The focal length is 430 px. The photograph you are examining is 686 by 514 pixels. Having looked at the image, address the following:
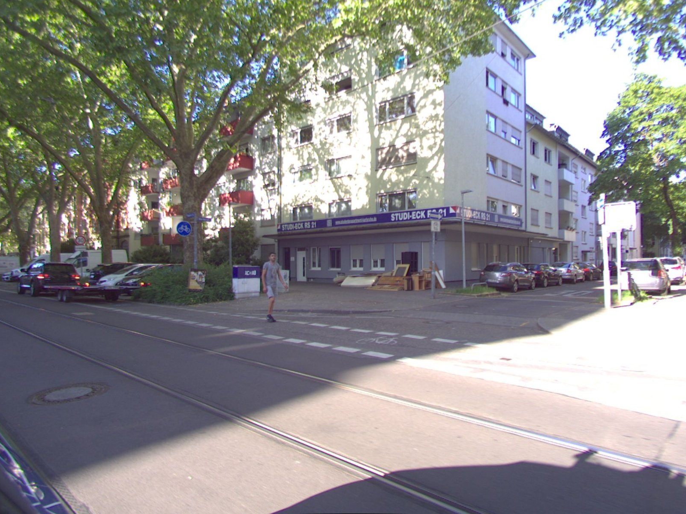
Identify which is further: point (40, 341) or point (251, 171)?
point (251, 171)

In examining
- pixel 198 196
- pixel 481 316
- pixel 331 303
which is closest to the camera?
pixel 481 316

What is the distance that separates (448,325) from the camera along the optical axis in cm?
1035

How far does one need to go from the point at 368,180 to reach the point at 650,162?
19325 millimetres

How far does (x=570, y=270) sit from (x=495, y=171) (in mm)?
8204

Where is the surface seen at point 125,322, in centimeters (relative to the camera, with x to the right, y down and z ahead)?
(-554, 162, 1111)

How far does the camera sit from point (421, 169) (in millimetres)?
24219

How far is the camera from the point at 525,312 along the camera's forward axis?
1228 centimetres

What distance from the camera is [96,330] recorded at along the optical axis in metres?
9.57

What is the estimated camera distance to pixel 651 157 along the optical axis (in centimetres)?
3055

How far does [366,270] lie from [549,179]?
2091cm

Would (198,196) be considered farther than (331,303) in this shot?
Yes

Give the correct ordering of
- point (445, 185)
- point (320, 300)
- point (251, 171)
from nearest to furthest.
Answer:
point (320, 300)
point (445, 185)
point (251, 171)

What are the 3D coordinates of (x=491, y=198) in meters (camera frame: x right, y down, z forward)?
(9.94, -3.76, 28.18)

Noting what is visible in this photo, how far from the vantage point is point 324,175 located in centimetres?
2967

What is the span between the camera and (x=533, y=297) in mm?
18753

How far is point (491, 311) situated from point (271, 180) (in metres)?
24.4

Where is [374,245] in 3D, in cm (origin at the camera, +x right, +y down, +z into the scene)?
(196, -71, 2642)

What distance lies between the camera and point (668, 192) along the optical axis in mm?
30581

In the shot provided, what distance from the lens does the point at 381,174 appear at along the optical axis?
1035 inches

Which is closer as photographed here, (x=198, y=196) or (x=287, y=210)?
(x=198, y=196)

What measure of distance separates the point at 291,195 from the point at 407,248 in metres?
11.2

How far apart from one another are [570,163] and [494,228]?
23.2 meters
